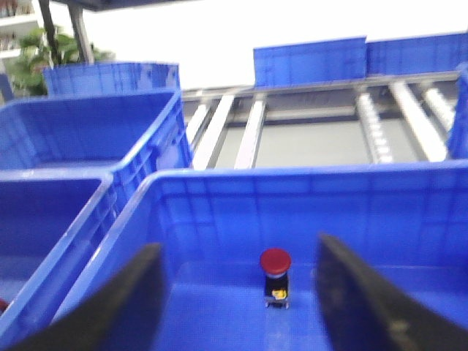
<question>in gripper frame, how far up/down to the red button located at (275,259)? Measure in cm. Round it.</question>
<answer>The gripper should go 18 centimetres down.</answer>
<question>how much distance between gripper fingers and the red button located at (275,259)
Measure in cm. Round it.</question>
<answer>Close to 33 centimetres.</answer>
